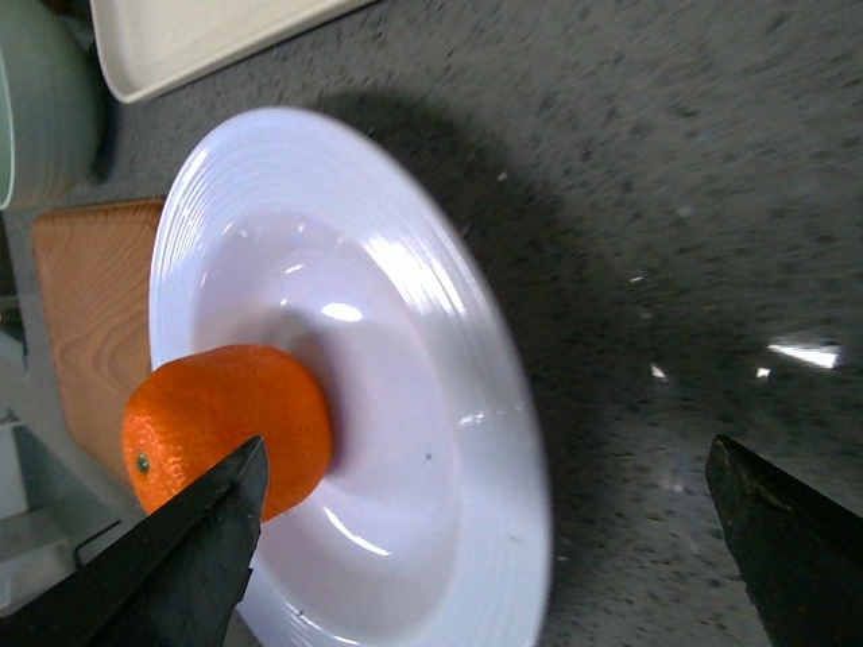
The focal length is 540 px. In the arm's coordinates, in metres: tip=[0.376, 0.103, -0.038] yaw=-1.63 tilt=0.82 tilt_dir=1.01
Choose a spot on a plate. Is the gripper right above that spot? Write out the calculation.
Plate: pixel (465, 317)
Where the gripper would land: (610, 391)
Gap right in the image ≈ -0.022 m
Gap up in the image ≈ 0.020 m
Image right, in the arm's axes = (cos(yaw), sin(yaw)) = (cos(-1.63), sin(-1.63)) = (-0.059, -0.998)
Image up, in the arm's axes = (-sin(yaw), cos(yaw)) = (0.998, -0.059)
Move = gap right * image right + gap up * image up = -0.022 * (-0.059, -0.998) + 0.020 * (0.998, -0.059) = (0.021, 0.021) m
New position = tip + move = (0.376, 0.103) + (0.021, 0.021) = (0.397, 0.124) m
Distance to move = sqrt(0.021^2 + 0.021^2) = 0.030 m
Lined up (within 0.02 m)? 0.030 >= 0.02, so no
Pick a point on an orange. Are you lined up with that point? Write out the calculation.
Orange: pixel (221, 419)
Where the gripper would land: (610, 391)
Gap right in the image ≈ -0.110 m
Gap up in the image ≈ -0.023 m
Image right, in the arm's axes = (cos(yaw), sin(yaw)) = (cos(-1.63), sin(-1.63)) = (-0.059, -0.998)
Image up, in the arm's axes = (-sin(yaw), cos(yaw)) = (0.998, -0.059)
Move = gap right * image right + gap up * image up = -0.110 * (-0.059, -0.998) + (-0.023) * (0.998, -0.059) = (-0.016, 0.111) m
New position = tip + move = (0.376, 0.103) + (-0.016, 0.111) = (0.360, 0.214) m
Distance to move = sqrt((-0.016)^2 + 0.111^2) = 0.112 m
Lined up (within 0.02 m)? 0.112 >= 0.02, so no
